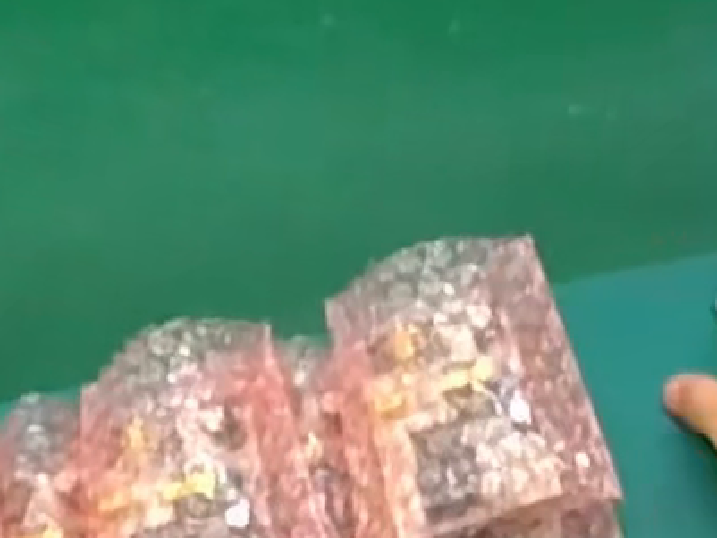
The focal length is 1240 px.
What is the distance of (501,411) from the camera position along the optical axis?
0.450m

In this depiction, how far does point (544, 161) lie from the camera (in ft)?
2.085

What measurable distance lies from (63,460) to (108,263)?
7.07 inches

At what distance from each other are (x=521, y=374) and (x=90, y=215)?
29.5 cm

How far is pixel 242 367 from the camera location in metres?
0.475

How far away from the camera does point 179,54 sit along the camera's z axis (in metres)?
0.739

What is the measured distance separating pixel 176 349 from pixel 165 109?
27.0 centimetres

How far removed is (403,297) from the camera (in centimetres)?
47.3

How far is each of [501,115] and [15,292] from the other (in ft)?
0.853

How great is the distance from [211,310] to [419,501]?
0.209 meters

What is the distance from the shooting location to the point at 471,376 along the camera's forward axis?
456 mm

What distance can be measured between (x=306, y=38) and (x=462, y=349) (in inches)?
12.49

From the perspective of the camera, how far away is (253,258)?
0.643m

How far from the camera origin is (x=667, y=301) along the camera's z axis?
531mm

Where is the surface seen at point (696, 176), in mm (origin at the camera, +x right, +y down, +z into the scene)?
(169, -47, 609)

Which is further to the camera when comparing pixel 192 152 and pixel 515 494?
pixel 192 152

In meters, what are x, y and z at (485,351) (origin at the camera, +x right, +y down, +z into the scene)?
(0.047, 0.031, 0.460)

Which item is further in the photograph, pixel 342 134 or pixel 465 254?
pixel 342 134

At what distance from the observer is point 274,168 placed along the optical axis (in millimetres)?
671

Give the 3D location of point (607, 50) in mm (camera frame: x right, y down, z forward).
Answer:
(138, -122, 682)

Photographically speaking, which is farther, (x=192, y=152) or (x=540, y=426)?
(x=192, y=152)
